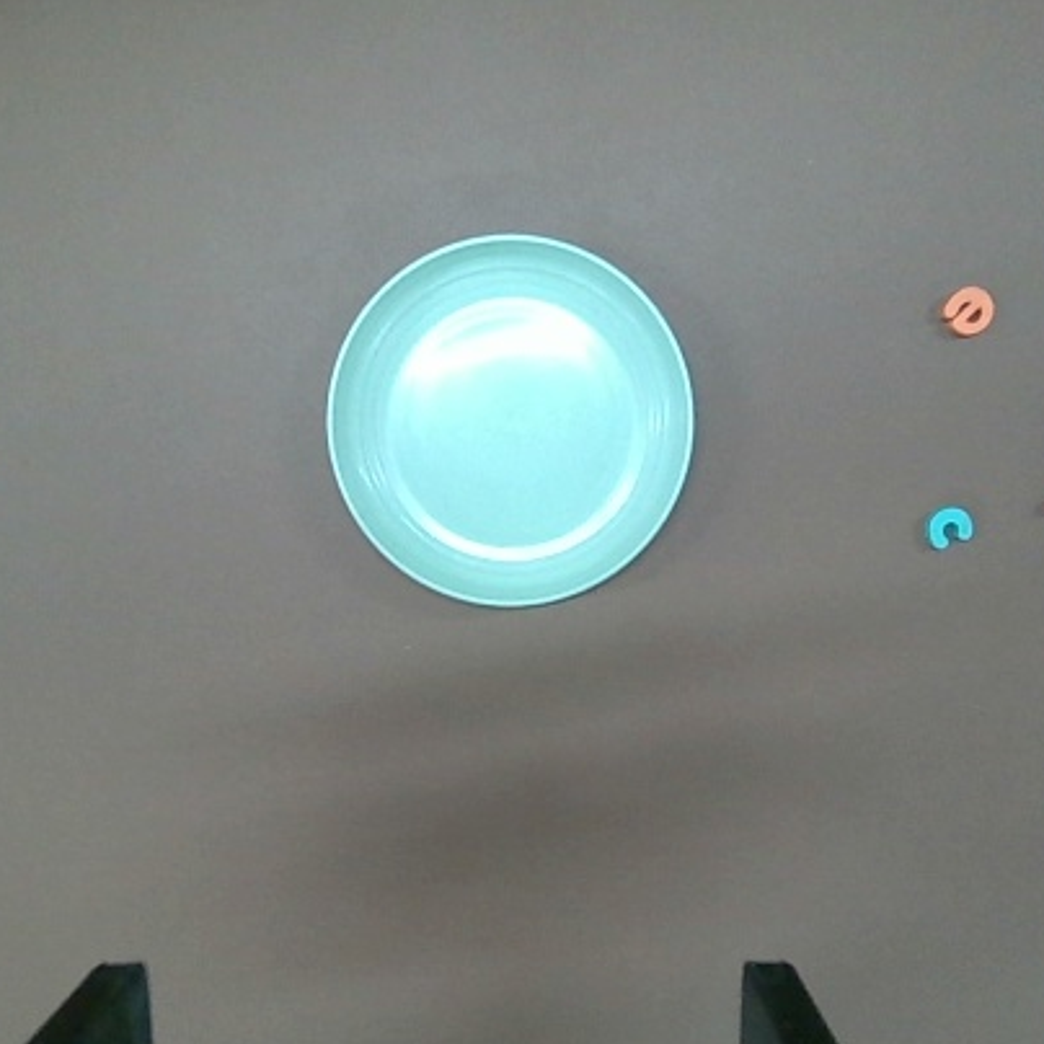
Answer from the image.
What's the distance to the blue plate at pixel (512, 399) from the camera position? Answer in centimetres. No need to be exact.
56
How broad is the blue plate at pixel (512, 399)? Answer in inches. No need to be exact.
8
